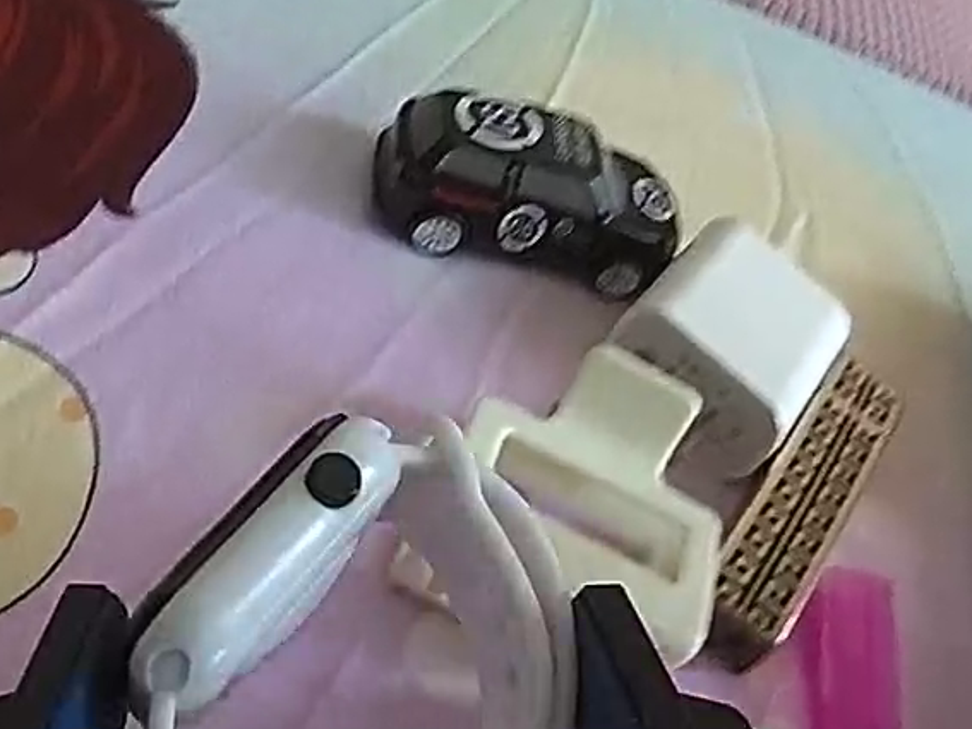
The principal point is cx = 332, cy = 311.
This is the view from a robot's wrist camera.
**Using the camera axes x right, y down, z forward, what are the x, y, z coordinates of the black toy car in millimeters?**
(40, -32, 222)

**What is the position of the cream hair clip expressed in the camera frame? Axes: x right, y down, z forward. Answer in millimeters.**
(50, 28, 180)

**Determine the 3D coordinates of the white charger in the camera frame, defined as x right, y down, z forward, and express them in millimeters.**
(83, 1, 202)

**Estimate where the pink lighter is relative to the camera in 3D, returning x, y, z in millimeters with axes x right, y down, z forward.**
(99, 58, 184)

